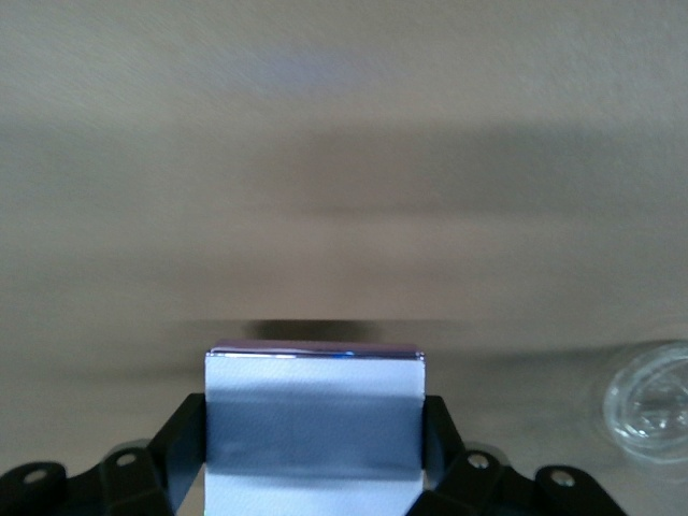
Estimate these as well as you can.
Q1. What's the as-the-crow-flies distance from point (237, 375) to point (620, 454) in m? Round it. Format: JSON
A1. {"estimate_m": 0.19}

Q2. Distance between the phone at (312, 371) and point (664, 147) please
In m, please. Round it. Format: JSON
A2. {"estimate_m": 0.15}

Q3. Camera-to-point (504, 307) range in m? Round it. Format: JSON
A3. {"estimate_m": 0.18}

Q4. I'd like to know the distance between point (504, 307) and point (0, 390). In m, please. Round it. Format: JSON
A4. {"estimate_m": 0.22}

